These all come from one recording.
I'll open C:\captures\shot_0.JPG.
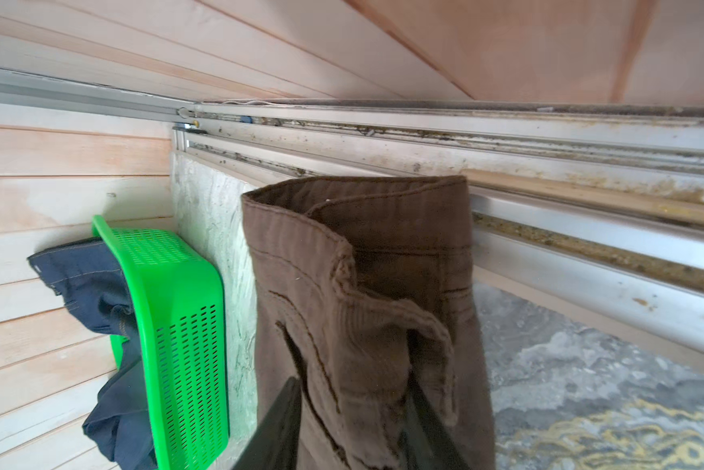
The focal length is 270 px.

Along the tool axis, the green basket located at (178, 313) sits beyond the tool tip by 0.171 metres.
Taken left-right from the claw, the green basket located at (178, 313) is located 0.180 metres to the left.
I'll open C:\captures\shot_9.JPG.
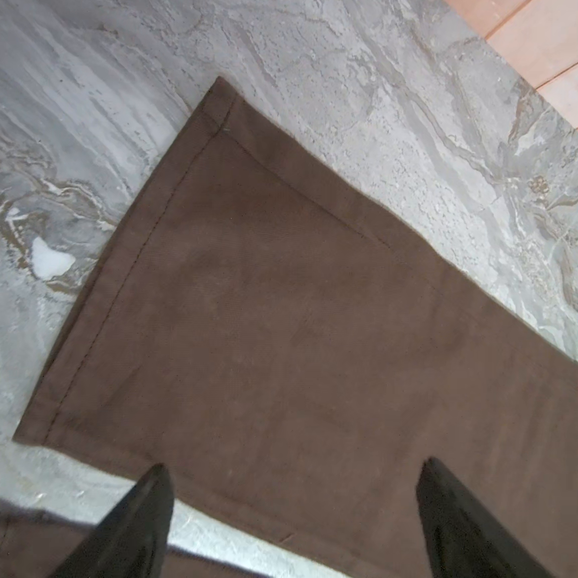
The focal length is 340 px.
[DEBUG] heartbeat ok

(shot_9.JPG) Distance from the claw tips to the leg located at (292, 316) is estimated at 0.133 metres.
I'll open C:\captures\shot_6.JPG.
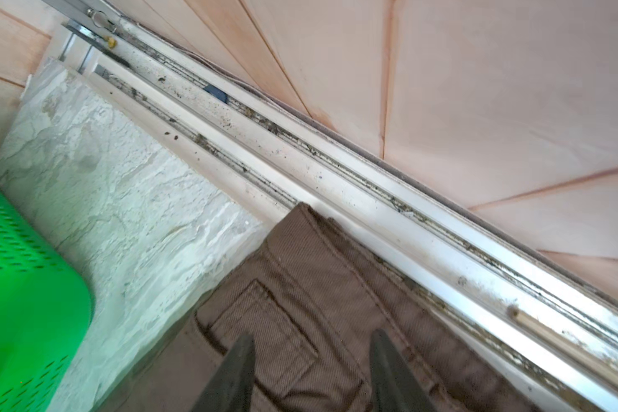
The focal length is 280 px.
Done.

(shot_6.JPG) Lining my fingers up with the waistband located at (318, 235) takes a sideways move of 0.008 metres to the right.
